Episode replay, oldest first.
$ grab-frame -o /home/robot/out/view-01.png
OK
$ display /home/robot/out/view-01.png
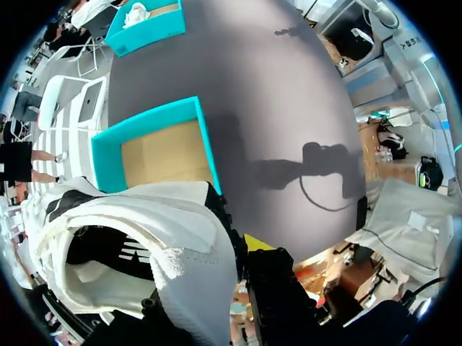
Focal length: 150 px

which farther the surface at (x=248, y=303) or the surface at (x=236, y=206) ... the surface at (x=248, y=303)
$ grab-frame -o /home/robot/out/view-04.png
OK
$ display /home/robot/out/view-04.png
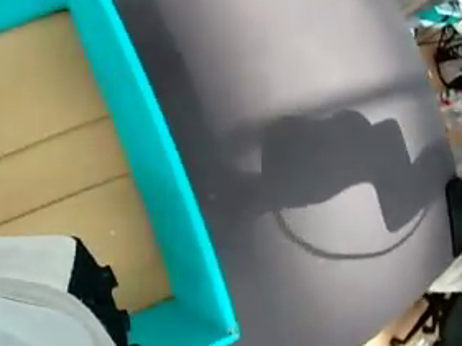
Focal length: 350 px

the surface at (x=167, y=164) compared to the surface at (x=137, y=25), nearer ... the surface at (x=167, y=164)
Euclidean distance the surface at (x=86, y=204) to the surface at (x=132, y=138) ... 9.1 cm
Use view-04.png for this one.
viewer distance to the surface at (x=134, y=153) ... 32.6 cm
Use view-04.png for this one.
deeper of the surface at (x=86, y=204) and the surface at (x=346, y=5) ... the surface at (x=346, y=5)
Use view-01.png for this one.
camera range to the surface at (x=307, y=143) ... 45.7 cm
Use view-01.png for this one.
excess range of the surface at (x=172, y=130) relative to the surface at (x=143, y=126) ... 7.6 cm
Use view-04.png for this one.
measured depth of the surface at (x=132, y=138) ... 30.9 cm
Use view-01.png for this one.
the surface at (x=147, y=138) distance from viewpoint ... 40.4 cm
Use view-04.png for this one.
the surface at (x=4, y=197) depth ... 29.8 cm
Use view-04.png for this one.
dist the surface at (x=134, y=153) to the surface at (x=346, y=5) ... 47.5 cm
